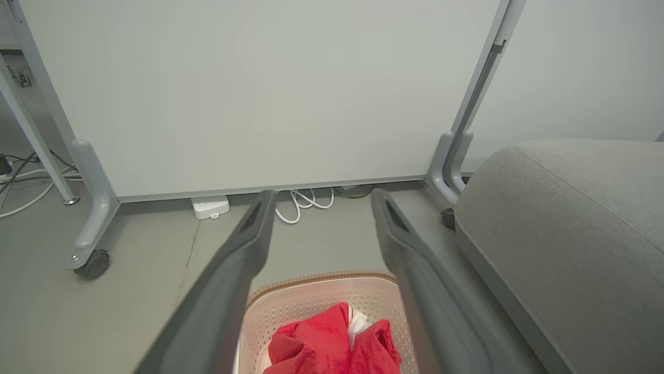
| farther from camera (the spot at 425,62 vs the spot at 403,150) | the spot at 403,150 |
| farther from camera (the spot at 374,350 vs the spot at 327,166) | the spot at 327,166 |
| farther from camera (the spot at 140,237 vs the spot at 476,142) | the spot at 476,142 |
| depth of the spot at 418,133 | 74.6cm |
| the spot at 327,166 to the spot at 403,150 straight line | 24.0cm |
